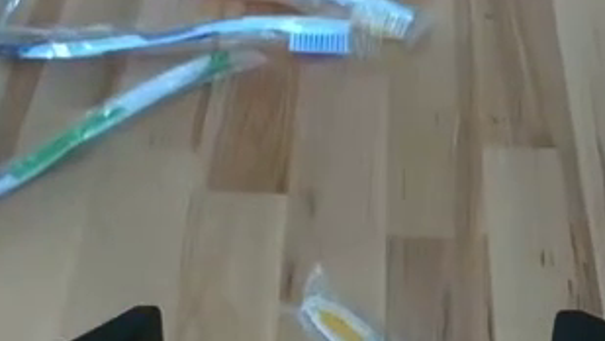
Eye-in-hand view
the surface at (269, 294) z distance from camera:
26.0 cm
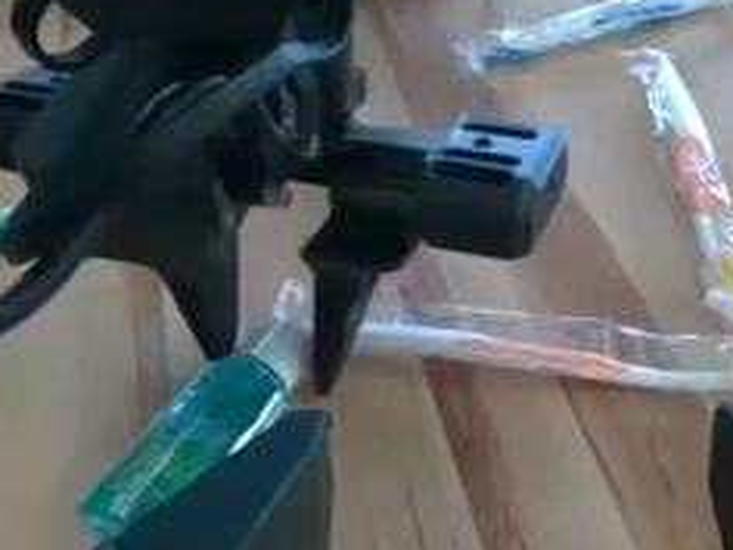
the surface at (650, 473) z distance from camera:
31.5 cm
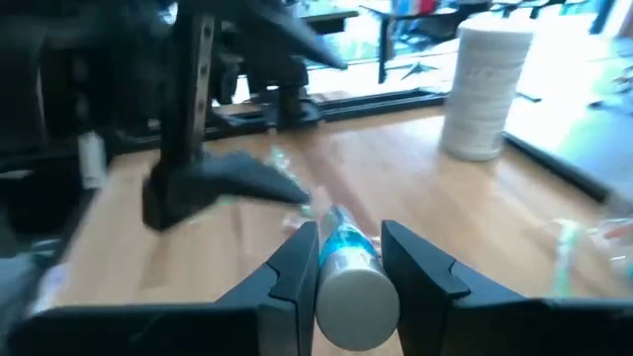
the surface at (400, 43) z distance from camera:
298.3 cm
